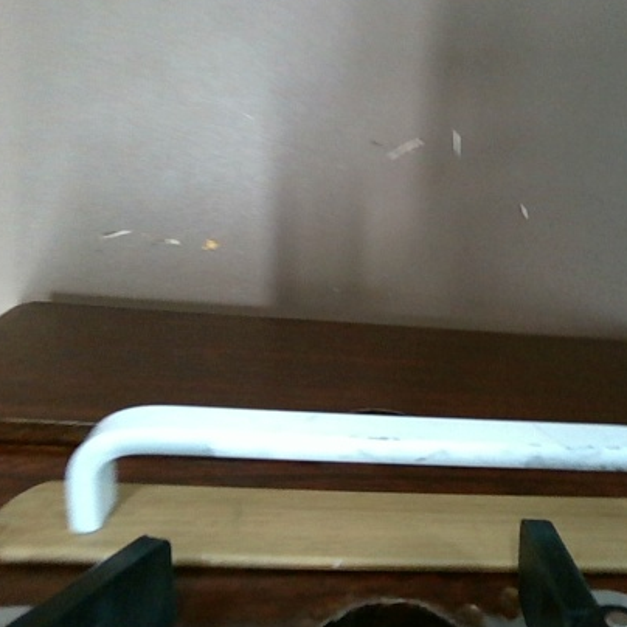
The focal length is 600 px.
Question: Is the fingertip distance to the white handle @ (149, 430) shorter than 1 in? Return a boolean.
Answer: False

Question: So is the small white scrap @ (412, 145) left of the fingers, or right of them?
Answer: Right!

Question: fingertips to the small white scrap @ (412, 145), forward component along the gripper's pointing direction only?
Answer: That'd be 4.9 in.

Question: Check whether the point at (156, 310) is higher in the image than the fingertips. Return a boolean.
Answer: True.

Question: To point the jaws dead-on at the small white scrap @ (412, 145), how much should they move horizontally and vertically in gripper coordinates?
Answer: Go 1.0 in to the right and 5.0 in up.

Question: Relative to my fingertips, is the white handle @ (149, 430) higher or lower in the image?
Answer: The white handle @ (149, 430) is higher in the image.

